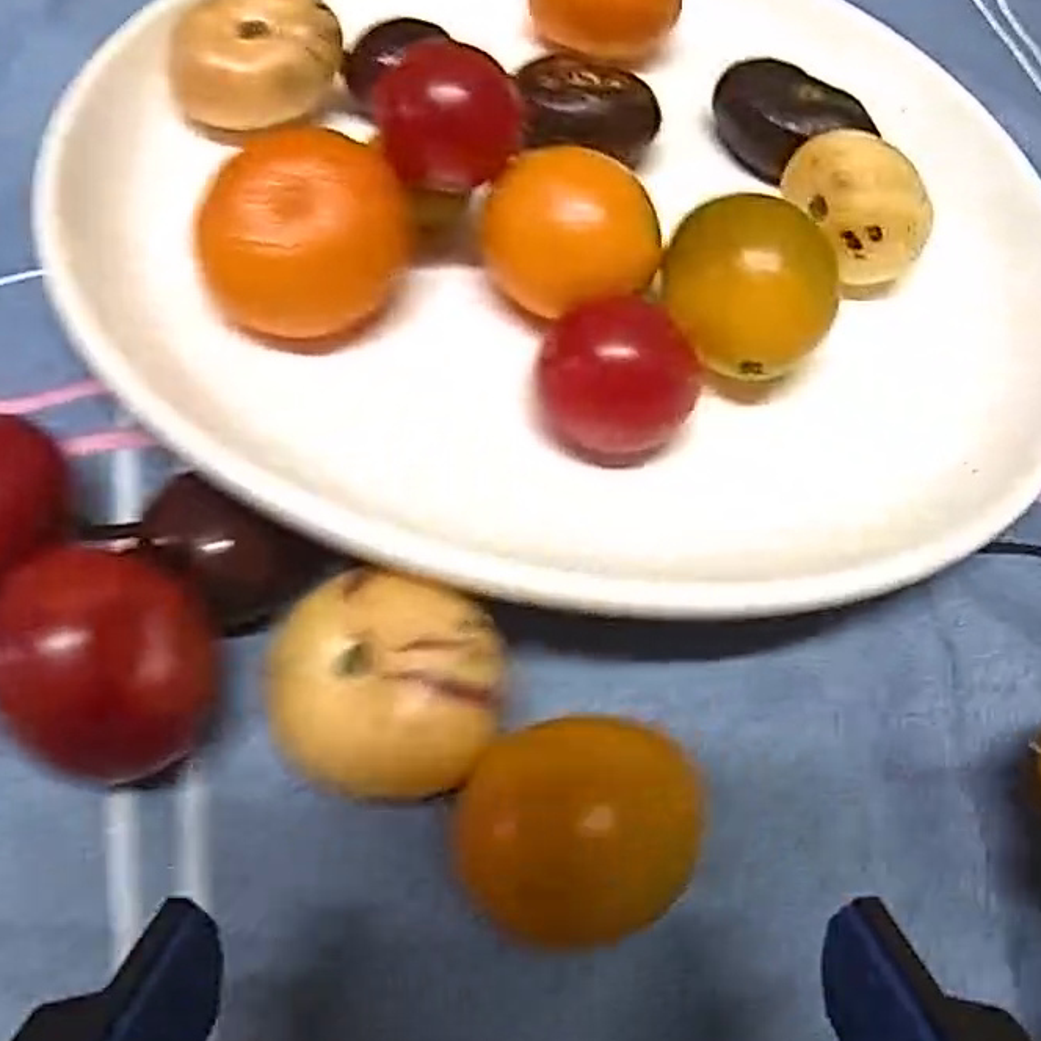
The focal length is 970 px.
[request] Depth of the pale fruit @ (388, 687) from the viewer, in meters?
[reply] Maybe 0.147 m.
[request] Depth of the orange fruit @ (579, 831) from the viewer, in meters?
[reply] Maybe 0.140 m.
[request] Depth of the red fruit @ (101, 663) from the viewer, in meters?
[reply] Maybe 0.138 m.
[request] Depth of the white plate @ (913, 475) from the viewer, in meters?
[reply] Maybe 0.192 m.
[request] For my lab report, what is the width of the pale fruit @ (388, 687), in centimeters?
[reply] 4.0 cm or so.
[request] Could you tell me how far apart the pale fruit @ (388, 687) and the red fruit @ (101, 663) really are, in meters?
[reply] I get 0.045 m.
